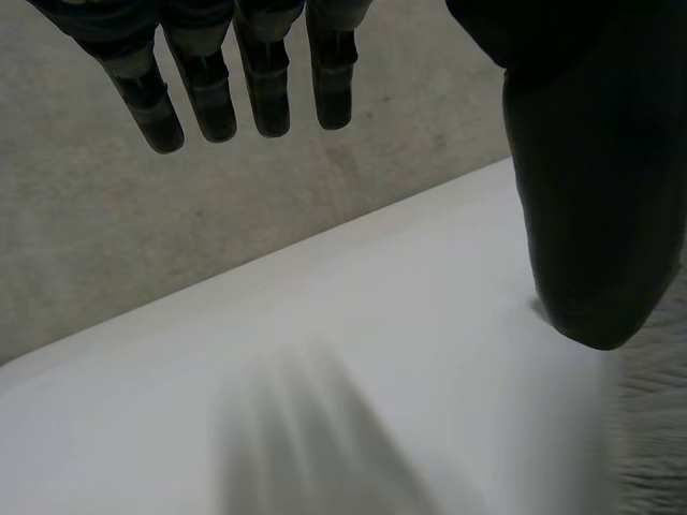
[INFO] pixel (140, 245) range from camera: 61.9 cm
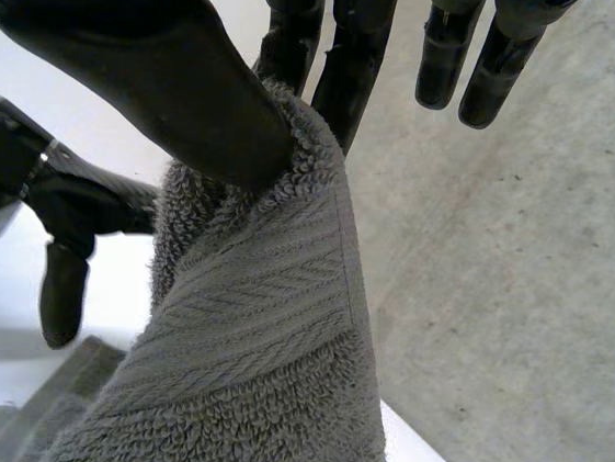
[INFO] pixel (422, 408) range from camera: 69.9 cm
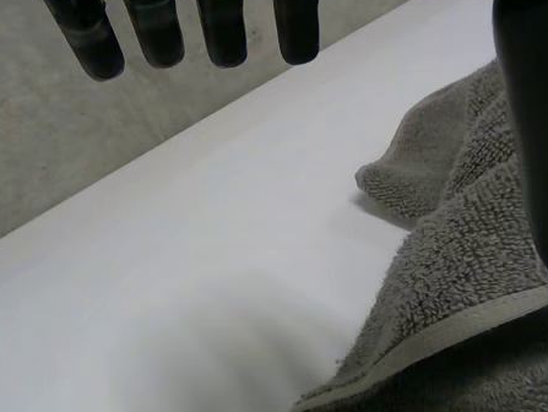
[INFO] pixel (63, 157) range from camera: 65.7 cm
